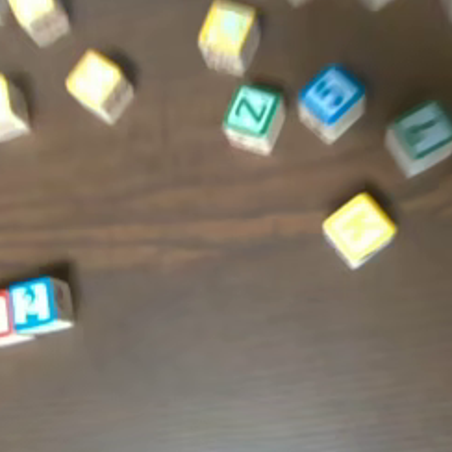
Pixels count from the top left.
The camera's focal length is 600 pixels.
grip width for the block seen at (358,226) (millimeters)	36
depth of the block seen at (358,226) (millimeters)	352
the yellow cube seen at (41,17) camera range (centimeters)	43.3
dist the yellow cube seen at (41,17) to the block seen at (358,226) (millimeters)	272
